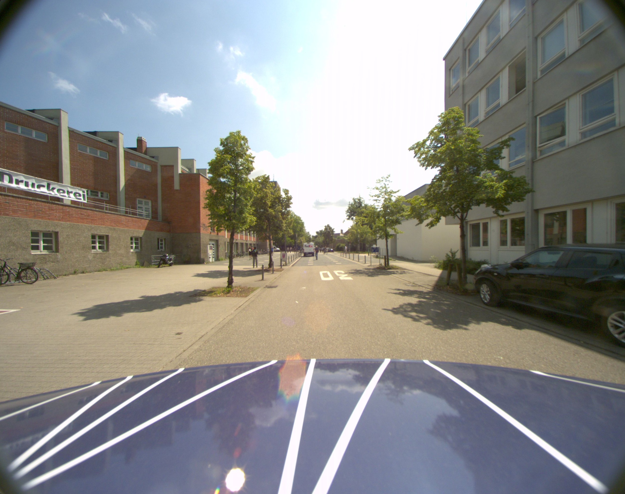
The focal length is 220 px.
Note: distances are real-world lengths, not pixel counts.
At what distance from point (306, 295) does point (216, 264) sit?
55.1 ft

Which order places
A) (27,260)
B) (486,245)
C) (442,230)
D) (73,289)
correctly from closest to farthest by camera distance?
(73,289), (27,260), (486,245), (442,230)

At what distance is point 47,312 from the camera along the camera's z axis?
6009 mm

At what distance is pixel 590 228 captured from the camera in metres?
8.23

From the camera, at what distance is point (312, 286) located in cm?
970

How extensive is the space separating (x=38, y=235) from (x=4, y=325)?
10.0m

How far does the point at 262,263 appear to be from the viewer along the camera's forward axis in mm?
23802

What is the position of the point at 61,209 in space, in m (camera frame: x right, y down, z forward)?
(-14.09, -2.25, 12.26)

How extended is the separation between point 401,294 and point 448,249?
54.5 feet

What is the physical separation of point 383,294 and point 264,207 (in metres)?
9.97

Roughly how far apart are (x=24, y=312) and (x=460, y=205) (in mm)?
13146

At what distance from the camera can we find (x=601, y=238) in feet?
26.0

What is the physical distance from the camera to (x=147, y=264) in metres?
18.4

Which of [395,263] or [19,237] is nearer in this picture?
[19,237]

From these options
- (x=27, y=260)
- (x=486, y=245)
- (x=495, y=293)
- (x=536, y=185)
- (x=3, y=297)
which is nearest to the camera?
(x=495, y=293)

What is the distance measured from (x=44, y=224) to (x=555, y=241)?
83.4 ft

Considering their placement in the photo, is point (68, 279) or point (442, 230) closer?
point (68, 279)

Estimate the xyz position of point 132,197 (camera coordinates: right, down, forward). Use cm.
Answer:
(-1619, -459, 1964)

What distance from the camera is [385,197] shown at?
585 inches

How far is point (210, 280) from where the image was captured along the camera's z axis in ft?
38.2

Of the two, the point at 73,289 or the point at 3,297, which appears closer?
the point at 3,297

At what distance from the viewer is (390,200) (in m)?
14.4

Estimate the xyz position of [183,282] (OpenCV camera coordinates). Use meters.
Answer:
(-6.60, 1.68, 11.15)
